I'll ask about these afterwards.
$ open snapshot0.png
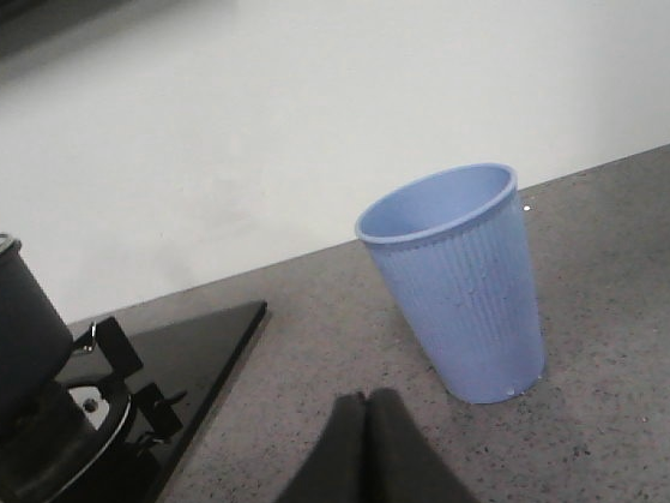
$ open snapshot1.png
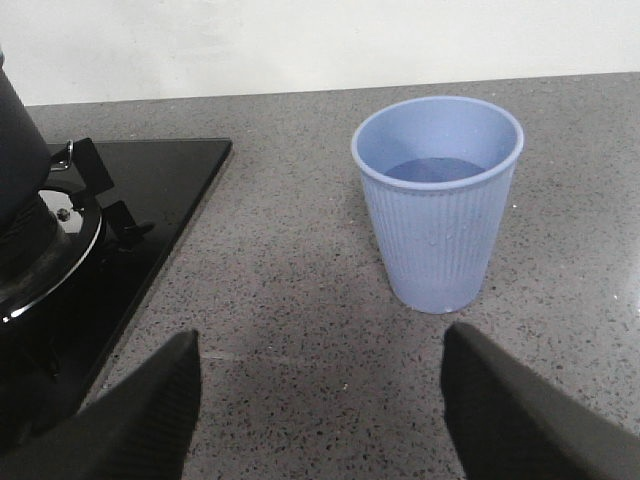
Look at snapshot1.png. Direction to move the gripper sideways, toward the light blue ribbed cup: right.
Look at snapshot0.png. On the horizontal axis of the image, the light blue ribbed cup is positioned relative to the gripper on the right.
